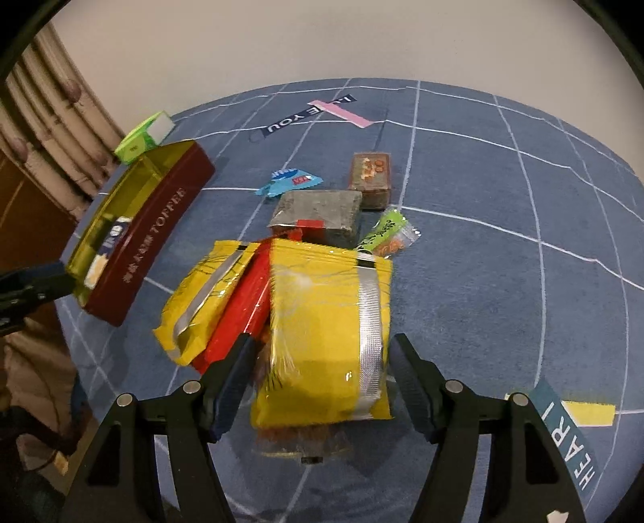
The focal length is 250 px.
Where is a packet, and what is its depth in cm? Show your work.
Location: (392, 235)
Edge pixels: (373, 226), (398, 251)
Size in pixels = √((398 - 373)² + (251 - 226)²) = 35 px
Physical size ≈ 2.5 cm
Depth = focal length · physical size / size in pixels = 250 · 2.5 / 35 = 17.9 cm
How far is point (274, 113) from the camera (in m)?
0.316
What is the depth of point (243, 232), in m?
0.211
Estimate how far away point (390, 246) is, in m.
0.160
